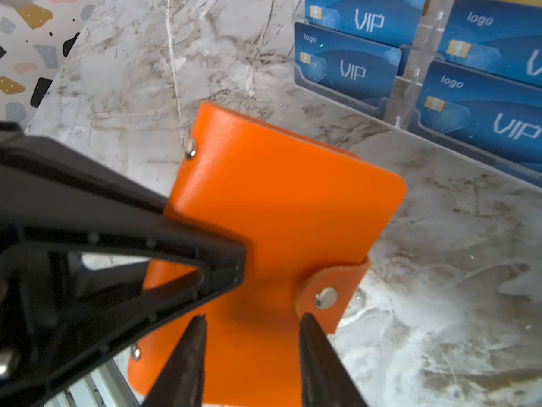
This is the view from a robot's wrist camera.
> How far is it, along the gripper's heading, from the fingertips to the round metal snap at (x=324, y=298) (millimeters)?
15 mm from the fingertips.
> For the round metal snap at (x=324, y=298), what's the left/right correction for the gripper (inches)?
Looks like 1.1 in right.
